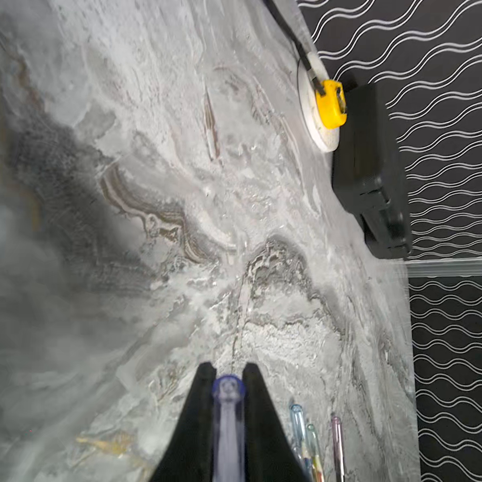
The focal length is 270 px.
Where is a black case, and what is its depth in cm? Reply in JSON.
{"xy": [370, 174], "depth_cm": 34.6}
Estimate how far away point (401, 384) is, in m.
0.561
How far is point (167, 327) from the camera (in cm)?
14.5
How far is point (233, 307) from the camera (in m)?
0.188
